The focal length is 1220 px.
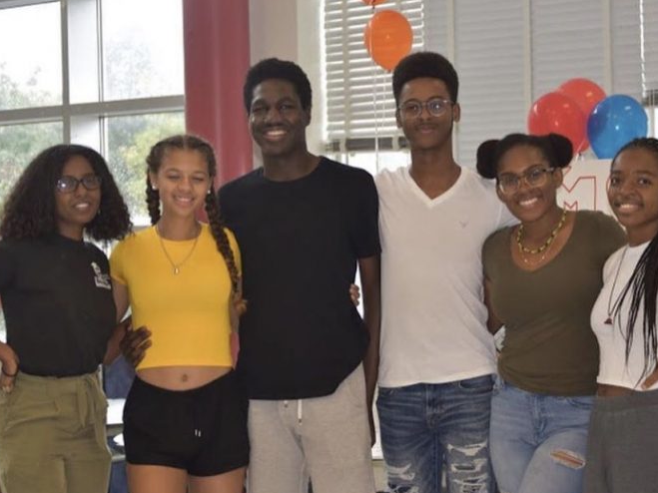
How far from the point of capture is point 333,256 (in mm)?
3139

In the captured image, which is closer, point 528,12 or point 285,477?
point 285,477

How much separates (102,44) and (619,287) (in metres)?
5.34

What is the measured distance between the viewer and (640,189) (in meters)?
2.89

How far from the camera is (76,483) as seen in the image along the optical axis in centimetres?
309

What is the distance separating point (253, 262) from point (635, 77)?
2.91 metres

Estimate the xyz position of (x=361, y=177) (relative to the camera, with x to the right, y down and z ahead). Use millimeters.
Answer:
(87, -184, 3235)

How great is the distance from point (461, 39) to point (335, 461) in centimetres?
324

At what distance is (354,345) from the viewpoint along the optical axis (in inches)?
124

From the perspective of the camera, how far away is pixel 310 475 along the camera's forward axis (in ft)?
10.5

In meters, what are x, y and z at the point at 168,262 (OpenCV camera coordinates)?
(-0.41, 0.04, 3.11)

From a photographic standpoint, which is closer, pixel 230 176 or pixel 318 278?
pixel 318 278

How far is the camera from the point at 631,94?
18.0ft

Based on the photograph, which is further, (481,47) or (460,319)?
(481,47)

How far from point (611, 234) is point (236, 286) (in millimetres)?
955

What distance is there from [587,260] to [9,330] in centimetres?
147

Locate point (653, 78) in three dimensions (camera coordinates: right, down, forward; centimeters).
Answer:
(144, -75, 543)

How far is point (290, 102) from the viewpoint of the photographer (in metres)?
3.21

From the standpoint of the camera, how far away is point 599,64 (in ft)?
18.3

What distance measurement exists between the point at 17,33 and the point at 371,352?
543 centimetres

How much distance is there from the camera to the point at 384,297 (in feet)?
10.5
